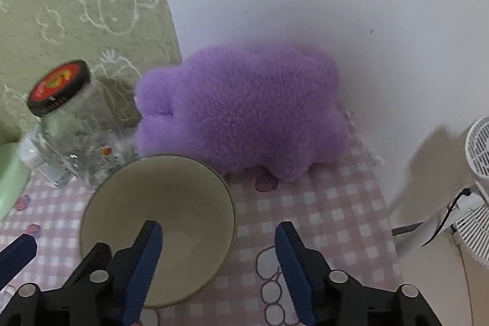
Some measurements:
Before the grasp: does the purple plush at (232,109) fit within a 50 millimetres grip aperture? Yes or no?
no
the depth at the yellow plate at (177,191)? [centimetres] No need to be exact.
21 centimetres
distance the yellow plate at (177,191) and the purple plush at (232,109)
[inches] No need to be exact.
3 inches
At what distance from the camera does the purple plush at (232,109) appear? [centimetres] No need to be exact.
22 centimetres
